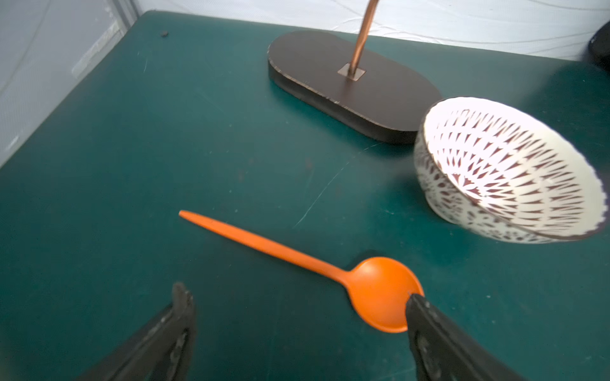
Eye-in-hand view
What's the sideways correction so the jaws line up with the patterned cup?
1: right 0.170 m
2: left 0.170 m
1
Along the approach direction, how far must the gripper still advance to reach the patterned cup?
1: 0.046 m
2: 0.096 m
3: 0.022 m
4: 0.010 m
2
